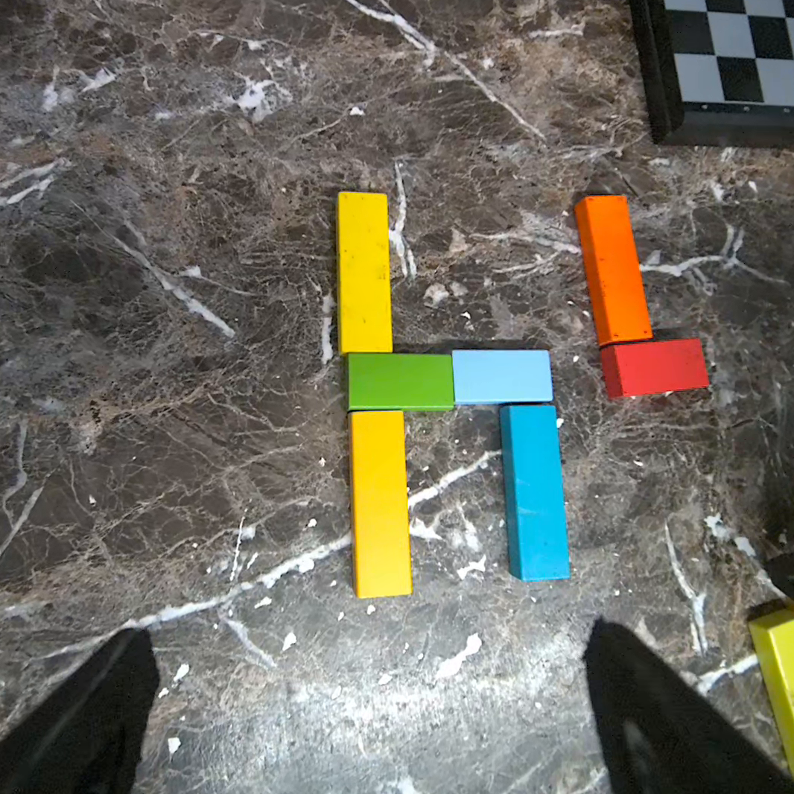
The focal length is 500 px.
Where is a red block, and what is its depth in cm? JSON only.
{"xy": [646, 368], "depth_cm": 30.6}
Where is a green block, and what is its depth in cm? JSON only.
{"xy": [387, 380], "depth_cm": 27.9}
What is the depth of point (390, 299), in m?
0.289
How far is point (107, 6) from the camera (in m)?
0.308
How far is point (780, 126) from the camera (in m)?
0.342
